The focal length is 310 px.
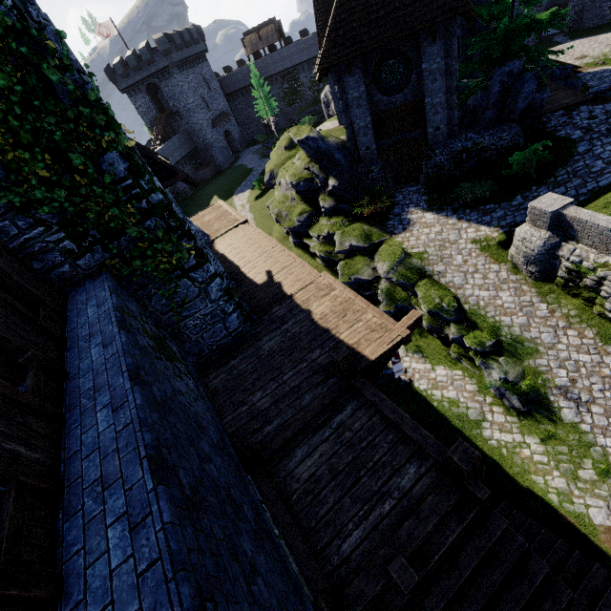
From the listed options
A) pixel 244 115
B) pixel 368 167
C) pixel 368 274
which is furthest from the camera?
pixel 244 115

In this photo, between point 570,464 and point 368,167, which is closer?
point 570,464

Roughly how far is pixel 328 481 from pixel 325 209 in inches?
644

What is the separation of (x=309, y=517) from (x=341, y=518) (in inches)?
23.9

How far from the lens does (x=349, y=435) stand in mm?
6543

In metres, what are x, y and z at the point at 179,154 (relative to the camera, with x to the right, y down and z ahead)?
(-18.72, -22.57, 45.56)

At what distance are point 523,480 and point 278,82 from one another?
62.0 metres

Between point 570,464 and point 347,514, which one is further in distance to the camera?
point 570,464

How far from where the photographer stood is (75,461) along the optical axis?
10.7 ft

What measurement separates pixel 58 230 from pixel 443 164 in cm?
1846

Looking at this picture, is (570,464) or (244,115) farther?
(244,115)

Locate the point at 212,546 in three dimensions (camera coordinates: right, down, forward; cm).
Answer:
(-86, 223, 282)

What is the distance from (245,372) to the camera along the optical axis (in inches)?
344

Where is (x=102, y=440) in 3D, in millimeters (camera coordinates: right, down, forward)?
(-2226, 1482, 3352)

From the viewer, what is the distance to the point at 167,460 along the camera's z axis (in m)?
3.21

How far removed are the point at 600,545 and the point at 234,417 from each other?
10.4 m

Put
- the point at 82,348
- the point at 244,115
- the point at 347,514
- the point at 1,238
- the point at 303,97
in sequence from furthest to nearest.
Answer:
the point at 244,115 → the point at 303,97 → the point at 1,238 → the point at 347,514 → the point at 82,348

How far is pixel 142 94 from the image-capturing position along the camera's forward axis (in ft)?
148

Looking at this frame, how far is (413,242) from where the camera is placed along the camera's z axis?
16141mm

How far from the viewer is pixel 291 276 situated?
454 inches

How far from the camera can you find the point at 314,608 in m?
4.05

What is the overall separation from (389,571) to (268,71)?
6360cm

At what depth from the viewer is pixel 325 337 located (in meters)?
8.66
